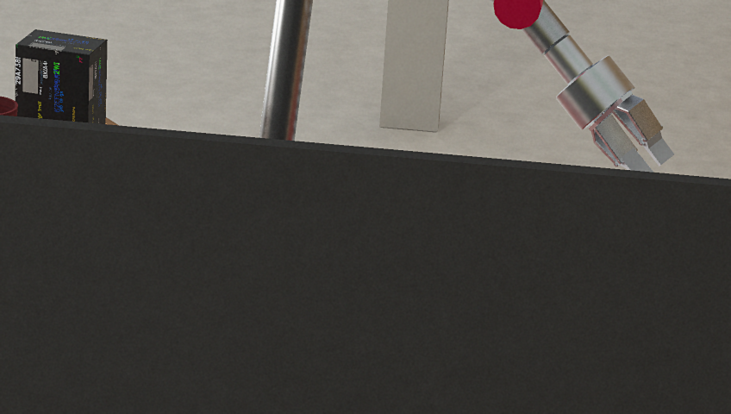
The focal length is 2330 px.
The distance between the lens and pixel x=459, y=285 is 233 cm.
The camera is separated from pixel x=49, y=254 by 236 cm.
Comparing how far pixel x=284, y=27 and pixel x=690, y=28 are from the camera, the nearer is pixel x=284, y=27.
